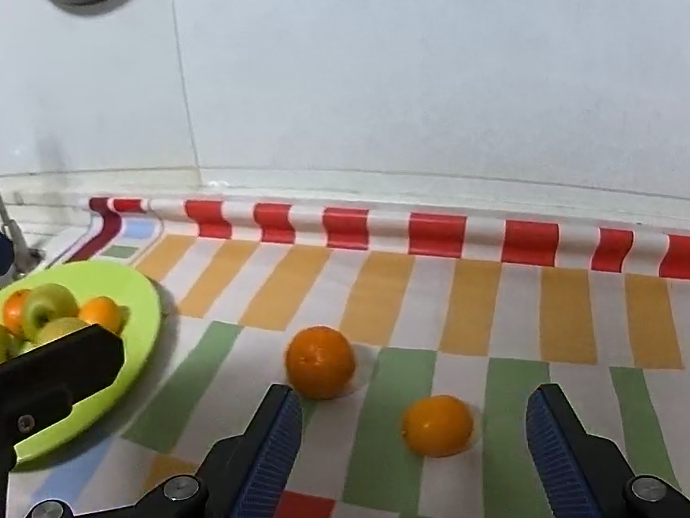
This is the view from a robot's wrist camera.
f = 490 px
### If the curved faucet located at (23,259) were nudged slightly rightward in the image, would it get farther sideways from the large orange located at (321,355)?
No

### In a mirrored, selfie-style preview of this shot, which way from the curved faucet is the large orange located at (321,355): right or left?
Left

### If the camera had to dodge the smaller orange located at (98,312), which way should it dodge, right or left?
Right

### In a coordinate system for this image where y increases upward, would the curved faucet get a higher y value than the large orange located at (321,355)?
Yes

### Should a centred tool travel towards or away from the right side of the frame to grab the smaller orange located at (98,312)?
Away from

